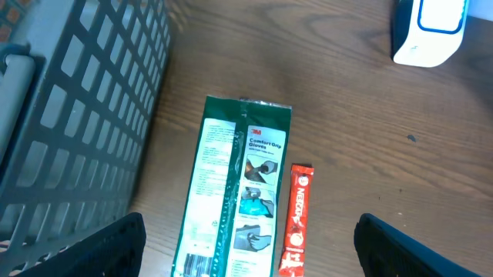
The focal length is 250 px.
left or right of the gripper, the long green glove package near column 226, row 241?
left
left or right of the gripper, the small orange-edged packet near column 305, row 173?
right
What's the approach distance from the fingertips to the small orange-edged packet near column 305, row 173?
247 millimetres
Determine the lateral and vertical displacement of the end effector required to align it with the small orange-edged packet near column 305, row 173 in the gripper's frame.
87 millimetres right and 143 millimetres down
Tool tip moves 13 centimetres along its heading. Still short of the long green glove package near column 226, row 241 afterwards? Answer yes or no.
yes
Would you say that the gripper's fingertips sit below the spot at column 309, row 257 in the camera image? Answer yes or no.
no
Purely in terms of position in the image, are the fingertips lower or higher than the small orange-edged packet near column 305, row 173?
lower
